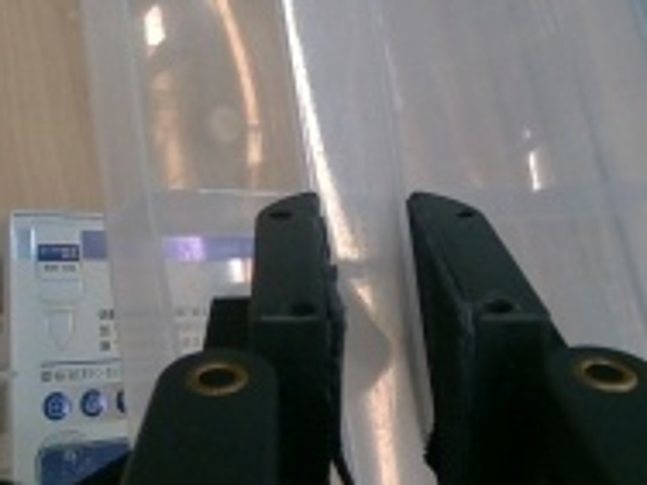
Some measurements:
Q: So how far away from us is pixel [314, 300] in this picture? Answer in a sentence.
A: Relative to the camera, pixel [314, 300] sits at a depth of 8.2 centimeters.
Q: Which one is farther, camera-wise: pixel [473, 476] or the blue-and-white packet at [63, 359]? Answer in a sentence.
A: From the camera's viewpoint, the farther of pixel [473, 476] and the blue-and-white packet at [63, 359] is the blue-and-white packet at [63, 359].
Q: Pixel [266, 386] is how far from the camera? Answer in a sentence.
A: The photo places pixel [266, 386] at a depth of 7.0 centimeters.
